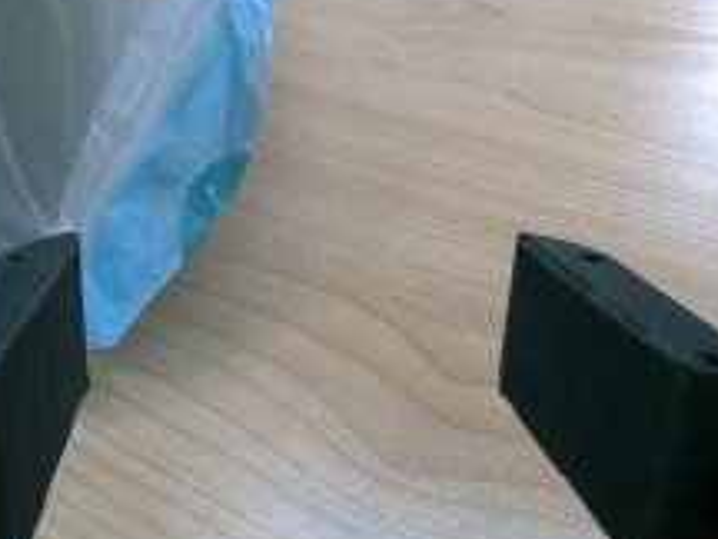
### What distance separates the spot at pixel (643,464) from the spot at pixel (373,470)?
A: 0.110 m
B: 0.077 m
B

### Does the spot at pixel (643,464) appear closer to the camera than the spot at pixel (709,301) in this picture?
A: No
B: Yes
B

### I want to know how far the spot at pixel (290,510) is from the camera.
A: 0.146 m
B: 0.086 m
C: 0.417 m
D: 0.247 m
A

### Is the spot at pixel (373,470) nearer to the camera than the spot at pixel (354,277), or the other way round?
A: the spot at pixel (373,470)
B: the spot at pixel (354,277)
A

### Estimate the distance between the camera and the spot at pixel (453,377).
A: 0.363 m
B: 0.035 m
C: 0.167 m
D: 0.077 m
C

### Depth to the spot at pixel (463,434), please.
A: 0.092 m
B: 0.031 m
C: 0.157 m
D: 0.054 m
C

